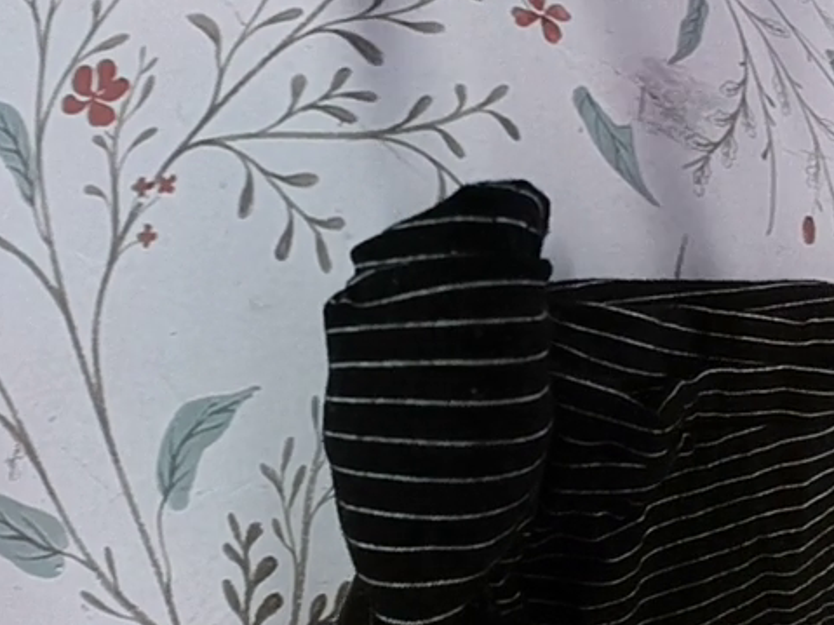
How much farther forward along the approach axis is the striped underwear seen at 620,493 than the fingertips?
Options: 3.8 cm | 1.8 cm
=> 1.8 cm
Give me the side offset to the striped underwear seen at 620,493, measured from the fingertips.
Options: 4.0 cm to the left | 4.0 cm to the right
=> 4.0 cm to the right
